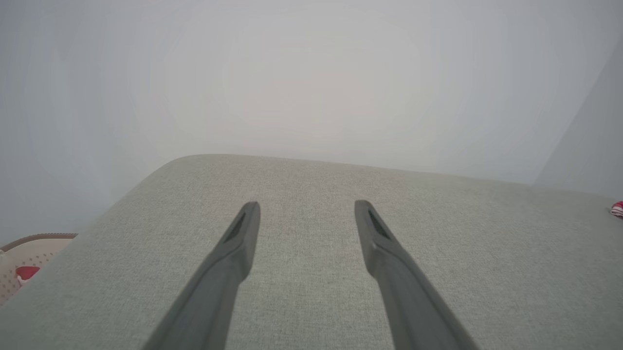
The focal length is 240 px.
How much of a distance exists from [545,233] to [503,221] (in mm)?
52

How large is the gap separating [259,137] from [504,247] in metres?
0.56

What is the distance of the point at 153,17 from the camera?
517 millimetres

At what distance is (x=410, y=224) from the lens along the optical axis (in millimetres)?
303

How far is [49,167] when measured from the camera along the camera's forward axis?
0.61 m

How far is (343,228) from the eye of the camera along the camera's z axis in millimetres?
292

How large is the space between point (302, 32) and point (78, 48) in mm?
543

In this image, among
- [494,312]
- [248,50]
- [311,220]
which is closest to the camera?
[494,312]

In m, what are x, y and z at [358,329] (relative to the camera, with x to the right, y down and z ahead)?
(0.042, 0.134, 0.199)

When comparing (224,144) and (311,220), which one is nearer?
(311,220)

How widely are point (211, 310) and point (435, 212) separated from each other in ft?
1.07

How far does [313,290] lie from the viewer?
0.741 feet

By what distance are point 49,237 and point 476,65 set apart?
3.924 feet

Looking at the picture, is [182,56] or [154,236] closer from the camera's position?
[154,236]

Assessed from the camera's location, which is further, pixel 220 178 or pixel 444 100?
pixel 444 100

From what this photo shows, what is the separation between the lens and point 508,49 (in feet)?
1.76

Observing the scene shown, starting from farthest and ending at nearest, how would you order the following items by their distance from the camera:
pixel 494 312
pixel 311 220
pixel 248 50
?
pixel 248 50 > pixel 311 220 > pixel 494 312

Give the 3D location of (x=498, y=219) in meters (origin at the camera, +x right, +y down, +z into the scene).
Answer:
(0.256, 0.067, 0.318)

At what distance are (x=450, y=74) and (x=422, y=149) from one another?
0.20 meters

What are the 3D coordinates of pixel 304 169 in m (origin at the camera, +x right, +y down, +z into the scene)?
(-0.007, -0.001, 0.411)

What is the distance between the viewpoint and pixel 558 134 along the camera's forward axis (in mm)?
641

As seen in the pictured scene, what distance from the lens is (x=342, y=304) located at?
216 mm

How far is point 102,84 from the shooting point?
592 mm
